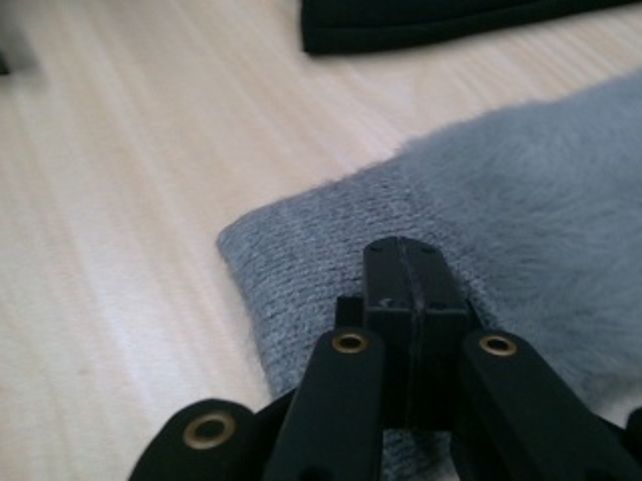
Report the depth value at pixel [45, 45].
0.206 meters

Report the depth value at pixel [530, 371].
0.064 meters

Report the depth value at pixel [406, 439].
0.090 meters

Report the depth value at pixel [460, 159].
0.139 meters

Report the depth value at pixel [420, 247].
0.109 meters

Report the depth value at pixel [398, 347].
0.079 meters

